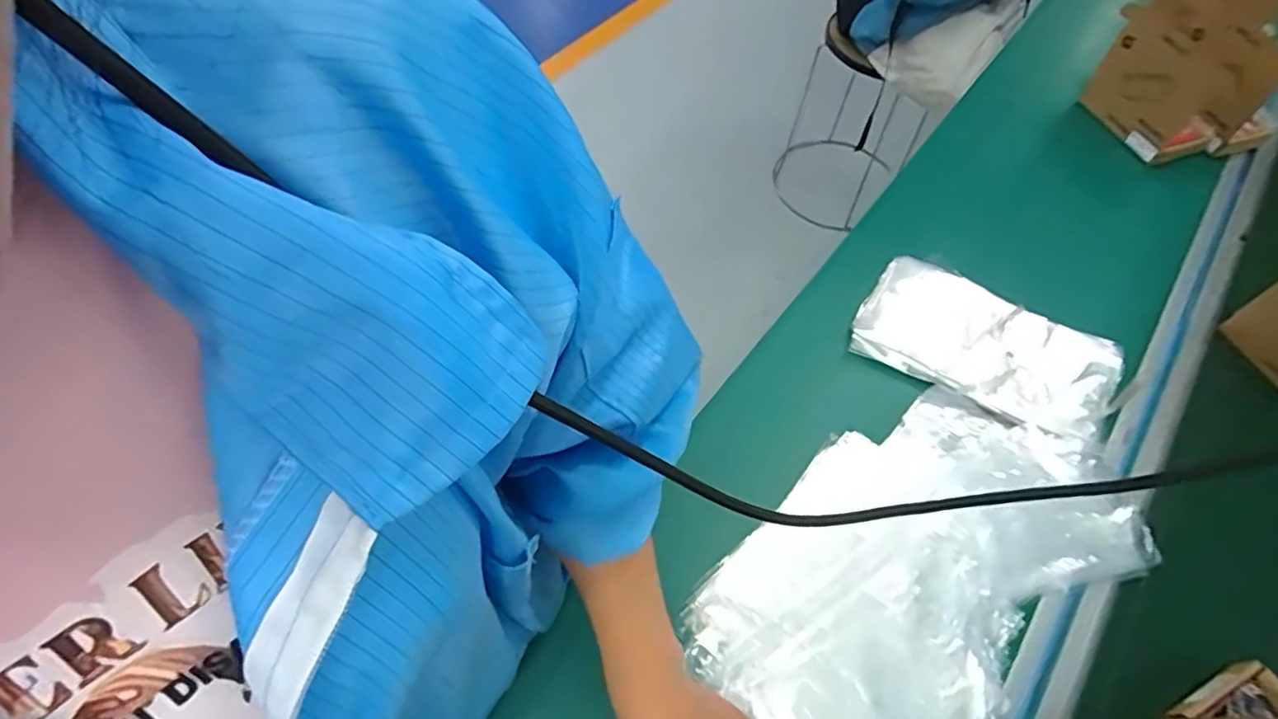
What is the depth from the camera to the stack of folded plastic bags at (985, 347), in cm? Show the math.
Opposite edges: (866, 297), (1110, 401)
Actual size across the line of sight ≈ 24.4 cm
Size in the image = sqrt((1110 - 866)^2 + (401 - 297)^2) = 265 px
Focal length ≈ 630 px
Depth = focal length * actual size / size in the image = 630 * 24.4 / 265 = 58.0 cm
